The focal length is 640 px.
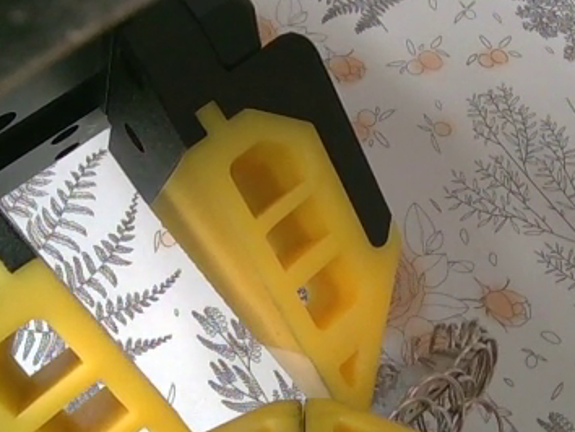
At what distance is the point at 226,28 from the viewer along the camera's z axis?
9.2 centimetres

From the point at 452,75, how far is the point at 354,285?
0.240 m

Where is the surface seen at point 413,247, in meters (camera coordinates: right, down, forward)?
(0.056, 0.014, 0.280)

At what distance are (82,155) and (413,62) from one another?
17.3 cm

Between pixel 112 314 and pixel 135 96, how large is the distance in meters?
0.181

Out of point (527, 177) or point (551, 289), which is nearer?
point (551, 289)

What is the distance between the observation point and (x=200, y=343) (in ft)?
0.851

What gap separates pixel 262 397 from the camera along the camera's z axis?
251mm

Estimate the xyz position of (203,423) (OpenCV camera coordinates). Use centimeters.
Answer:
(-3.2, 7.9, 24.6)

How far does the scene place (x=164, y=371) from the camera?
0.254m

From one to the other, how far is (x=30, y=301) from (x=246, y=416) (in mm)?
32

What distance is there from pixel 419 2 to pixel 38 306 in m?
0.311

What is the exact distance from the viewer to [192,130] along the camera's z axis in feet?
0.305

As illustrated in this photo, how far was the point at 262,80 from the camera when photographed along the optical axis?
9.6cm

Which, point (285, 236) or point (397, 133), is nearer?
point (285, 236)

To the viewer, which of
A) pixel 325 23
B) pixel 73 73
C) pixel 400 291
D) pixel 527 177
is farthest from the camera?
pixel 325 23

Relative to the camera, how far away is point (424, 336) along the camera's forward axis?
26.3cm

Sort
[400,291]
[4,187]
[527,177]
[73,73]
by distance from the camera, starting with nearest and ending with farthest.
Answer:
[73,73] < [4,187] < [400,291] < [527,177]

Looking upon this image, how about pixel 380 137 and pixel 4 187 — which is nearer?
pixel 4 187

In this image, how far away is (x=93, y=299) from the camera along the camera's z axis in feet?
0.874

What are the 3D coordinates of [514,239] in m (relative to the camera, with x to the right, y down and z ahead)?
(0.101, 0.010, 0.283)

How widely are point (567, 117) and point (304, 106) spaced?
256 mm

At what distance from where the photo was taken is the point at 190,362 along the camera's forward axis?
0.256 meters
